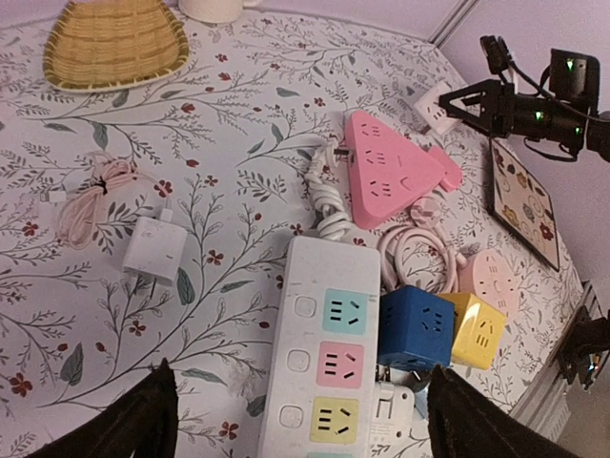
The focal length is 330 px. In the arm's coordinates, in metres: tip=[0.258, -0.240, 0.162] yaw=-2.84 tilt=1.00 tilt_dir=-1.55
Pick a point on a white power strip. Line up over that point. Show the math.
White power strip: at (318, 409)
Going straight down, the gripper lands at: (222, 384)
Error right in the image ~ 0.063 m
Error up in the image ~ -0.016 m
Image right, in the arm's axes = (cos(yaw), sin(yaw)) = (cos(-2.84), sin(-2.84)) = (-0.955, -0.297)
Image up, in the arm's axes = (-sin(yaw), cos(yaw)) = (0.297, -0.955)
Move = error right * image right + error up * image up = 0.063 * (-0.955, -0.297) + (-0.016) * (0.297, -0.955) = (-0.065, -0.003) m
New position = tip + move = (0.258, -0.240) + (-0.065, -0.003) = (0.193, -0.243) m
Distance to move = sqrt((-0.065)**2 + (-0.003)**2) = 0.065 m
Lined up before the move (within 0.02 m)? 0.065 >= 0.02, so no
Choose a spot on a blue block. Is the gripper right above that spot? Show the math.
Blue block: at (416, 319)
Going straight down, the gripper lands at: (222, 384)
Error right in the image ~ 0.139 m
Error up in the image ~ 0.050 m
Image right, in the arm's axes = (cos(yaw), sin(yaw)) = (cos(-2.84), sin(-2.84)) = (-0.955, -0.297)
Image up, in the arm's axes = (-sin(yaw), cos(yaw)) = (0.297, -0.955)
Move = error right * image right + error up * image up = 0.139 * (-0.955, -0.297) + 0.050 * (0.297, -0.955) = (-0.118, -0.089) m
New position = tip + move = (0.258, -0.240) + (-0.118, -0.089) = (0.140, -0.329) m
Distance to move = sqrt((-0.118)**2 + (-0.089)**2) = 0.148 m
Lined up (within 0.02 m)? 0.148 >= 0.02, so no
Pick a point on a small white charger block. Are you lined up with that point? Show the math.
Small white charger block: at (155, 248)
Going straight down, the gripper lands at: (222, 384)
Error right in the image ~ -0.061 m
Error up in the image ~ 0.091 m
Image right, in the arm's axes = (cos(yaw), sin(yaw)) = (cos(-2.84), sin(-2.84)) = (-0.955, -0.297)
Image up, in the arm's axes = (-sin(yaw), cos(yaw)) = (0.297, -0.955)
Move = error right * image right + error up * image up = -0.061 * (-0.955, -0.297) + 0.091 * (0.297, -0.955) = (0.085, -0.069) m
New position = tip + move = (0.258, -0.240) + (0.085, -0.069) = (0.343, -0.309) m
Distance to move = sqrt(0.085**2 + (-0.069)**2) = 0.109 m
Lined up (within 0.02 m)? 0.109 >= 0.02, so no
